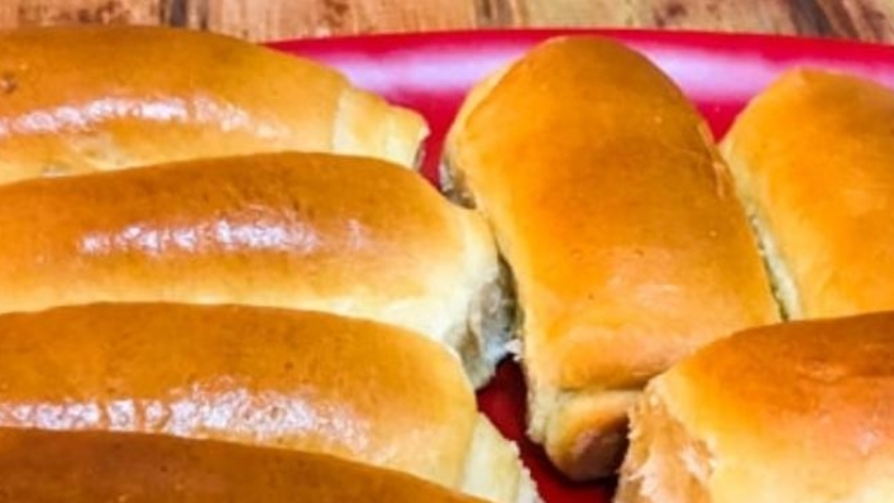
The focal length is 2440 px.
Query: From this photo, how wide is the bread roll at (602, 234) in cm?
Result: 4.7
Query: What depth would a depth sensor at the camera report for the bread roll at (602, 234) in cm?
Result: 47.3
